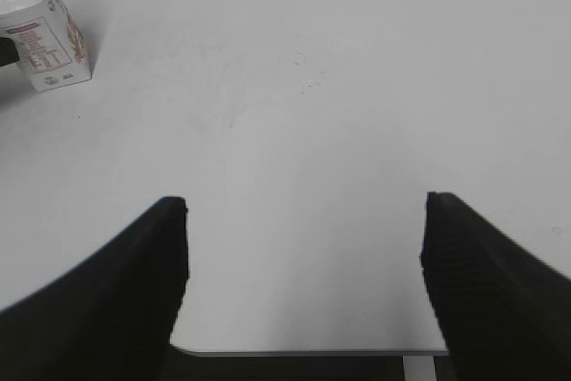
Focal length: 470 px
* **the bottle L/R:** left
